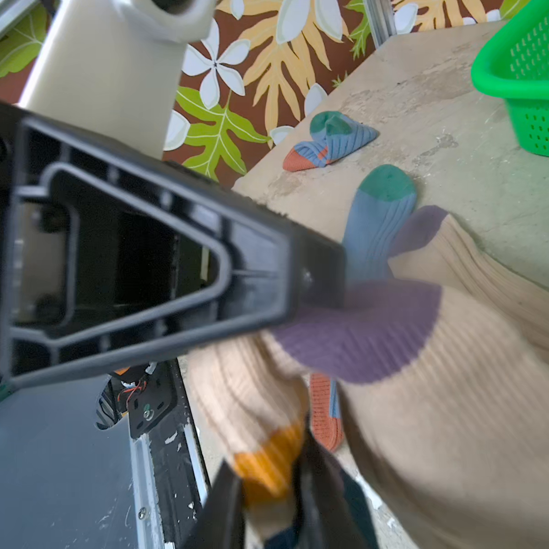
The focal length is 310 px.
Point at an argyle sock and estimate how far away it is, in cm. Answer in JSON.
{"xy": [339, 134], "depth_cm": 48.1}
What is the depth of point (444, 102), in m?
0.45
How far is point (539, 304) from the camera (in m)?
0.24
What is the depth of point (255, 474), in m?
0.07
